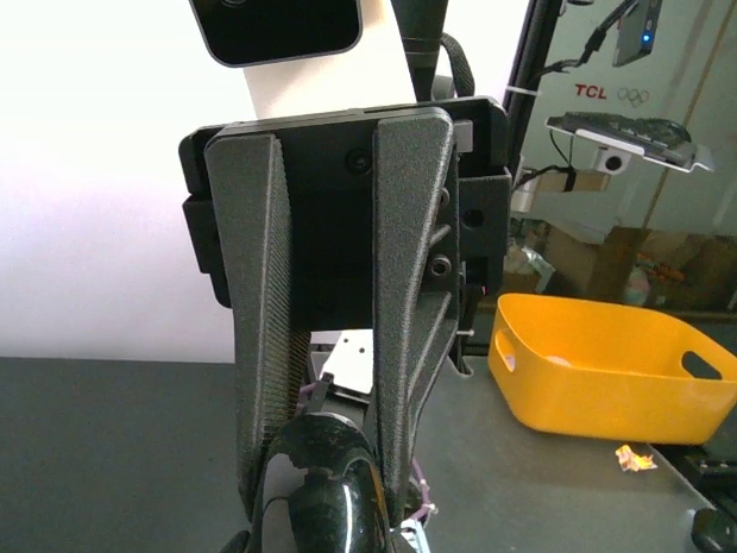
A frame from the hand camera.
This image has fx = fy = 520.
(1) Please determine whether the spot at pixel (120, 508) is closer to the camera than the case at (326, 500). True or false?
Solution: False
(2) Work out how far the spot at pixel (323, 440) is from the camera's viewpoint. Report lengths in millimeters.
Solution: 94mm
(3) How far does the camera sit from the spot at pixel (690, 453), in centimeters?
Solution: 71.3cm
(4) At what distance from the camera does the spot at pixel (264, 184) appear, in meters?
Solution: 0.130m
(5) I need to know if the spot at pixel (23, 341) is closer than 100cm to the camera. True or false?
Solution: True
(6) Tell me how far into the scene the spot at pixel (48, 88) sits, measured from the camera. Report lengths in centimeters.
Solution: 58.1cm
